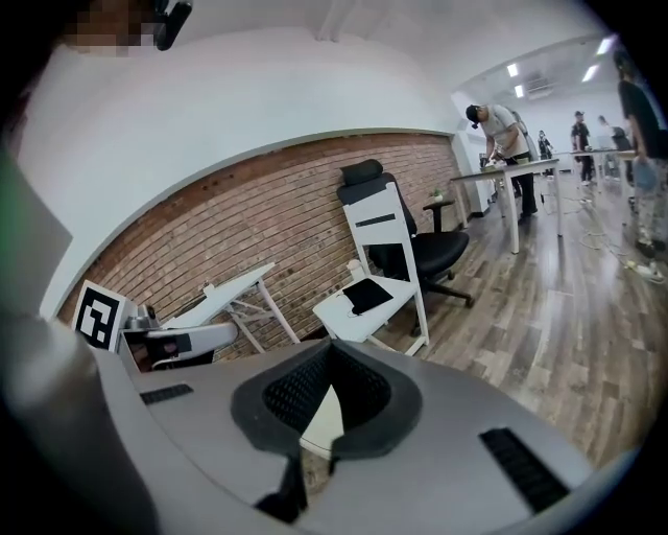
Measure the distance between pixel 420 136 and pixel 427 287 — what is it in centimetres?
183.5

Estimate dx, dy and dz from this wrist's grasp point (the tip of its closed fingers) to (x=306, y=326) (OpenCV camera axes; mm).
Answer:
(-220, 431, 1036)

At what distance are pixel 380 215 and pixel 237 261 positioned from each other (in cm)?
89.3

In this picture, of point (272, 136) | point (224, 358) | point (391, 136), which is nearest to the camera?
point (272, 136)

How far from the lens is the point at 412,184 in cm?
145.9

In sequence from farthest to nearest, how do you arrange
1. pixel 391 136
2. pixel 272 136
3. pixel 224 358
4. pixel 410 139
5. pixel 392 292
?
pixel 410 139, pixel 391 136, pixel 224 358, pixel 272 136, pixel 392 292

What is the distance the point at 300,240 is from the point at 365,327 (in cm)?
75.8

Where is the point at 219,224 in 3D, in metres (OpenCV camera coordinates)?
(-0.740, -0.250, 0.851)

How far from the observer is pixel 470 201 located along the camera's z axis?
1987mm

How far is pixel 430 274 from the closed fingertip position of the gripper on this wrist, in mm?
761

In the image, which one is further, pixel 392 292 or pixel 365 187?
pixel 365 187

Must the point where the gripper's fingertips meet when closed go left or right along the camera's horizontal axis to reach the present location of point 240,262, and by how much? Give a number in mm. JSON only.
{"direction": "left", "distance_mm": 612}

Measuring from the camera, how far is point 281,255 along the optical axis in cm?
103.0

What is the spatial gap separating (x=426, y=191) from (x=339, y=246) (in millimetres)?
1265

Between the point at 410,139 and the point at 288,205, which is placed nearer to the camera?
the point at 288,205

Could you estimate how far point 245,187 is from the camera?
2.922ft

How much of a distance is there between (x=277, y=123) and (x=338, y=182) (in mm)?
607

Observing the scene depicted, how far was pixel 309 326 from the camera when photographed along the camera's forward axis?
1.15 m

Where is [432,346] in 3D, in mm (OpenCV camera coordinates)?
(527, 453, 719)

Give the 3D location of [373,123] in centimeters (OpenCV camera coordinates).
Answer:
(31.6, -118.9, 105.7)

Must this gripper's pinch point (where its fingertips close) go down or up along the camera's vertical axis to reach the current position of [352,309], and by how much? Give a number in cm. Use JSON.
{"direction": "down", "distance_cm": 14.2}

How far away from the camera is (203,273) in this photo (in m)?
0.83

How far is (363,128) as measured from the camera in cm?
103.0

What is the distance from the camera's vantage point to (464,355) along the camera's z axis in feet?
1.89

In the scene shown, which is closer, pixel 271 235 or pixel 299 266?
pixel 271 235

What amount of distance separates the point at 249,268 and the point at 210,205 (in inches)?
19.24

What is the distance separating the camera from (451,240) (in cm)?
79.8
